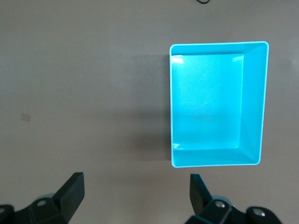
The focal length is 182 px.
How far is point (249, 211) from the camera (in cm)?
9.8
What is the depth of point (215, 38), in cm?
52.4
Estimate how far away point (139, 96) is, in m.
0.553
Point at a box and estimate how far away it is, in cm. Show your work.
Position in the image: (255, 102)
Edge pixels: (218, 43), (220, 165)
Span in pixels = sqrt((220 - 218)^2 + (165 - 43)^2) = 122 px
Actual span ≈ 30.9 cm
Distance = focal length * actual span / span in pixels = 182 * 30.9 / 122 = 46.1 cm
